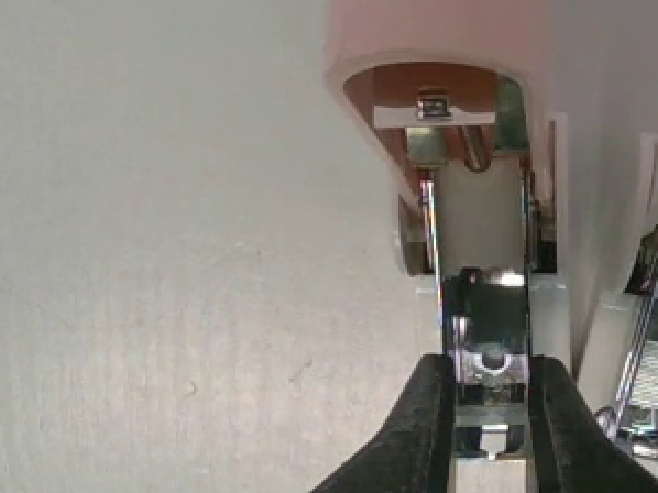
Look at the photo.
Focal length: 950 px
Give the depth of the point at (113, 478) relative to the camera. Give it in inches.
8.0 in from the camera.

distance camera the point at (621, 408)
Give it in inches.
About 5.9 in.

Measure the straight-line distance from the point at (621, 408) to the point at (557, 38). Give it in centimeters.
Somewhere around 6.2 cm.

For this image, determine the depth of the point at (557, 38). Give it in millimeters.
Approximately 151 mm.

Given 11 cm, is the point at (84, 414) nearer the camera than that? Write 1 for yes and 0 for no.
0

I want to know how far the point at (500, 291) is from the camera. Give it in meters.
Somewhere near 0.151 m.

